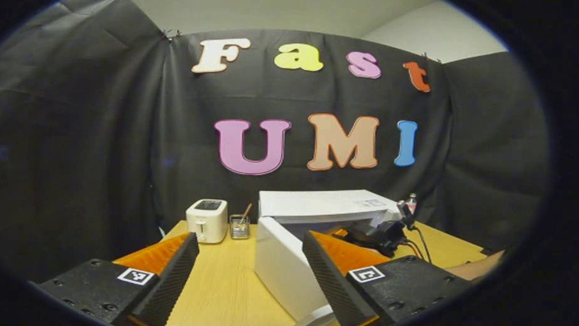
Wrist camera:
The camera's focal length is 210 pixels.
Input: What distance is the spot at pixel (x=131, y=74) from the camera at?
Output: ~558mm
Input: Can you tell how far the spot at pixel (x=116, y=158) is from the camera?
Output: ~551mm
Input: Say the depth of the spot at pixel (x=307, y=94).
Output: ~855mm
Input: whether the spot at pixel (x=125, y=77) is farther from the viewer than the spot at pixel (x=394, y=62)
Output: No
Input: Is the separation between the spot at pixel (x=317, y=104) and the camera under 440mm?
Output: No
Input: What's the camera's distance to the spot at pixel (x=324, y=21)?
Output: ~1386mm
